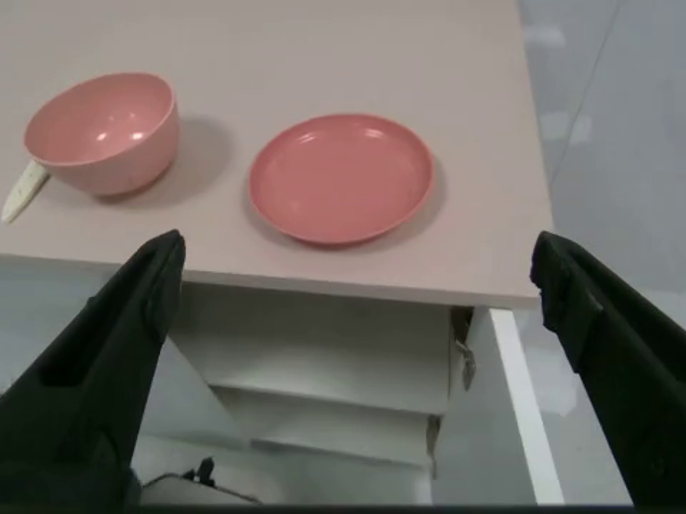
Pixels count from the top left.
The point at column 280, row 281 is at a depth of thirty-nine centimetres.
The distance separating the point at column 628, row 139 and the point at column 615, row 393 is roughly one hundred one centimetres.
The distance between the lens and the point at column 628, row 139 is ninety-three centimetres.
Between the point at column 502, row 333 and the point at column 209, row 200, the lens is nearest to the point at column 502, row 333.
The depth of the point at column 500, row 126 minus the depth of the point at column 615, row 393 comes out to thirty-eight centimetres.
In camera coordinates, the point at column 425, row 361 has a depth of seventy centimetres.
The distance of the point at column 502, row 333 from the point at column 425, row 361 is about thirty-six centimetres.
